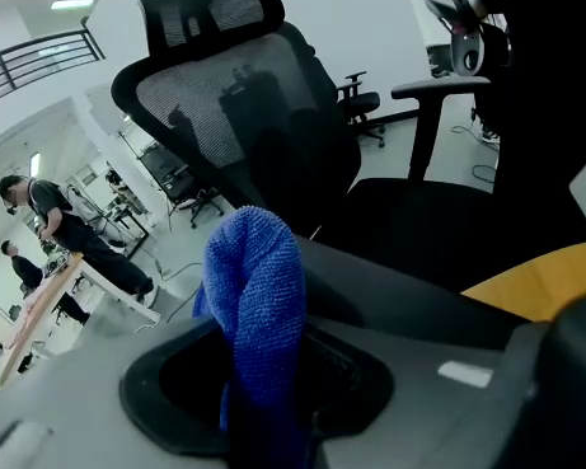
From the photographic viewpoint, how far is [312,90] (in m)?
0.436

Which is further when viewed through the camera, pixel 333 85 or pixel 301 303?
pixel 333 85

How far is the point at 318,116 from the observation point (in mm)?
456

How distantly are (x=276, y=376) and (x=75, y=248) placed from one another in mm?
1660

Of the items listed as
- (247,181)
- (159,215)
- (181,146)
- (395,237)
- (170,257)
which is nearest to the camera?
(181,146)

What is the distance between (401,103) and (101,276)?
129.59 inches

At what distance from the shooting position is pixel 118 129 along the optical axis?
140.8 centimetres

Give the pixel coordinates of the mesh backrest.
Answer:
(226, 69)

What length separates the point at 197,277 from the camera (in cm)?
140.1

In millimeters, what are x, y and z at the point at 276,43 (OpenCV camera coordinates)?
(-17, -477, 354)

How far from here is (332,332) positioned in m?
0.074

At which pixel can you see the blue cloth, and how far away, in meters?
(257, 323), 0.072 meters

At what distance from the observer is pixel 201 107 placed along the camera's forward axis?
0.932 feet

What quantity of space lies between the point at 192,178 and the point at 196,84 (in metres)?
1.699

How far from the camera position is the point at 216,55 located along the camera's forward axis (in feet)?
0.910

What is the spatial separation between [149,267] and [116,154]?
1.628 m

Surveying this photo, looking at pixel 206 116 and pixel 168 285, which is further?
pixel 168 285

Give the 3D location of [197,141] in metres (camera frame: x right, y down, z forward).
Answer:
(-0.166, -0.168, 0.291)

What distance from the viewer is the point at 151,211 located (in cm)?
246.5
